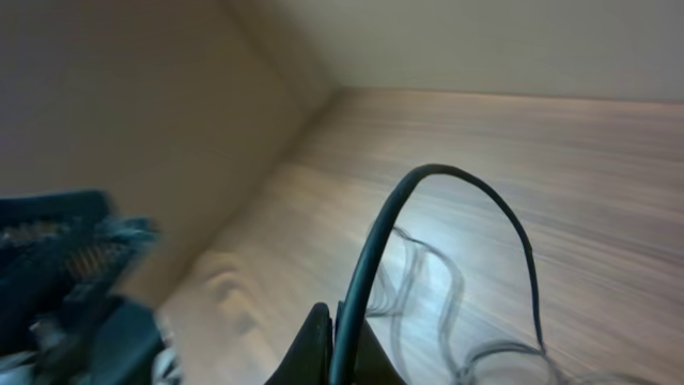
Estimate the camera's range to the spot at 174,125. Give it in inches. 31.5 in.
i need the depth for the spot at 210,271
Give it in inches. 33.5 in.
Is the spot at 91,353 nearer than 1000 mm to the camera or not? No.
